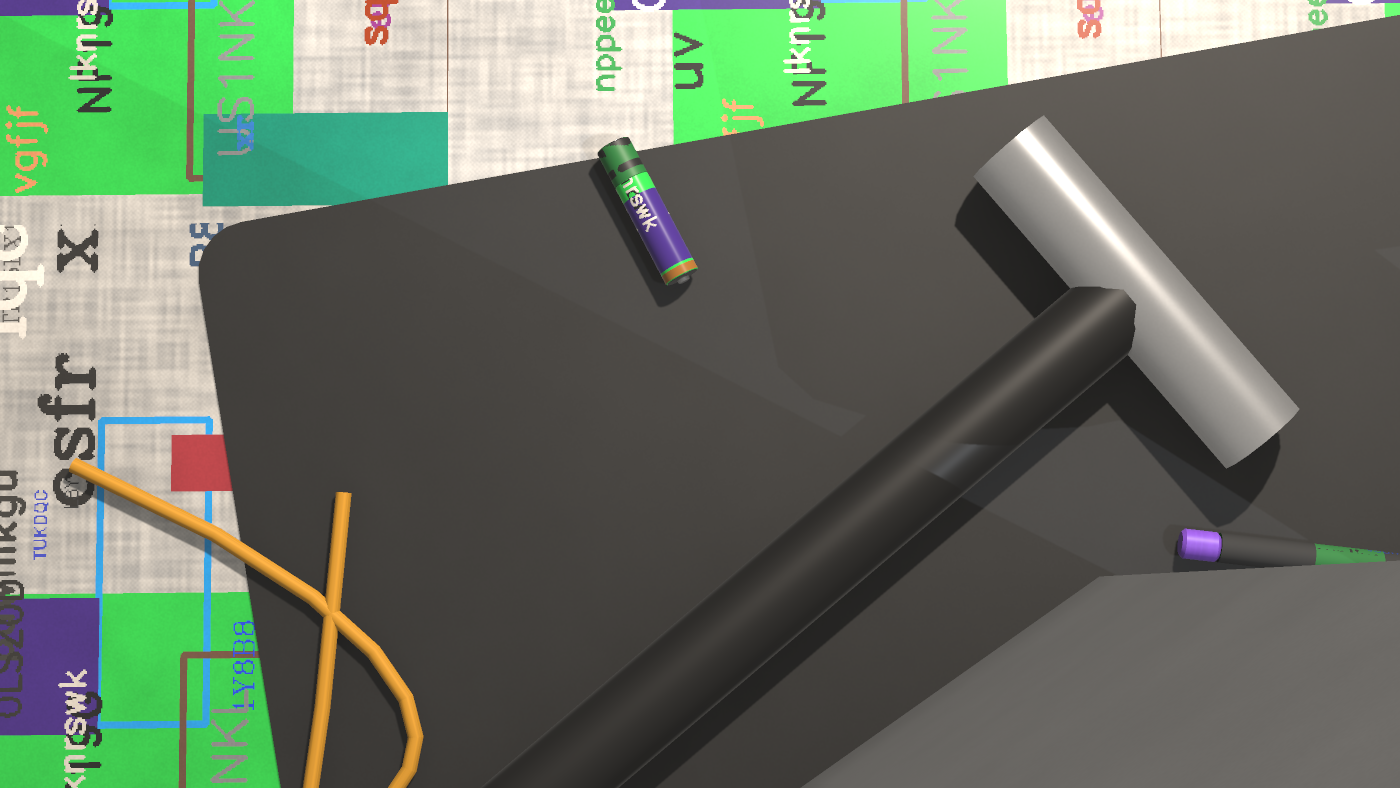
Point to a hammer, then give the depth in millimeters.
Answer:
(937, 459), 613 millimeters

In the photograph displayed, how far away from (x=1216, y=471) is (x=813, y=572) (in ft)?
0.409

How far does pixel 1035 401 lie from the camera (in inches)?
24.23

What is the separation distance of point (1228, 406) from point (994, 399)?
0.214ft

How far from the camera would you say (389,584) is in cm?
63.5

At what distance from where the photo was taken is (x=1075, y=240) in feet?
2.031

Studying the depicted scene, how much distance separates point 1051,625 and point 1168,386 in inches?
3.06

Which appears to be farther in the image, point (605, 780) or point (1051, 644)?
point (605, 780)

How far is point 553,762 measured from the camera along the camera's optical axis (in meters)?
0.606

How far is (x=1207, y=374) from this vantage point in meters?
0.614

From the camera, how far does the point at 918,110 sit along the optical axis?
64.8cm

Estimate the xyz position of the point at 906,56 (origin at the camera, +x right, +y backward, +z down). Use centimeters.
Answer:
(6.1, -65.0, -10.0)

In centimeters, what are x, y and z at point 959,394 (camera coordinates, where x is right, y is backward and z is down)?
(7.3, -61.9, 0.0)

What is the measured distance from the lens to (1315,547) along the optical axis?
62.9cm

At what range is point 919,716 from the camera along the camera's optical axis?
0.602m

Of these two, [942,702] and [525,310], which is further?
[525,310]

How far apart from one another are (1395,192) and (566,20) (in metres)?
0.249

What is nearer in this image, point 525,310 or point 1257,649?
point 1257,649
